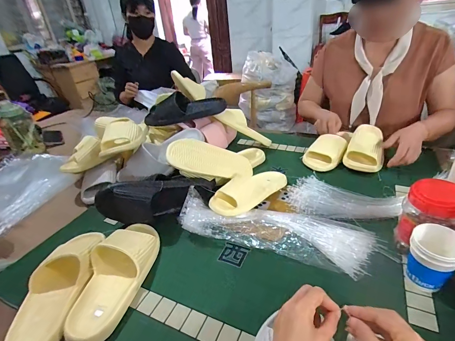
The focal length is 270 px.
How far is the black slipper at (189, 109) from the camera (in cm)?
86.7
